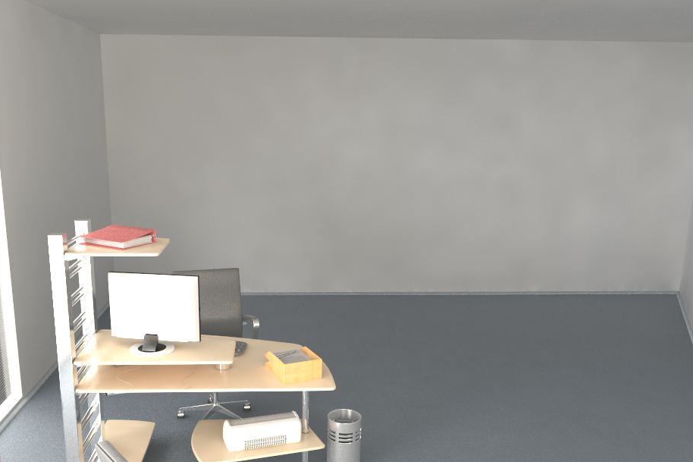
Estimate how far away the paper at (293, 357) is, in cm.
383.5
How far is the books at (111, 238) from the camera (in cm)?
365.2
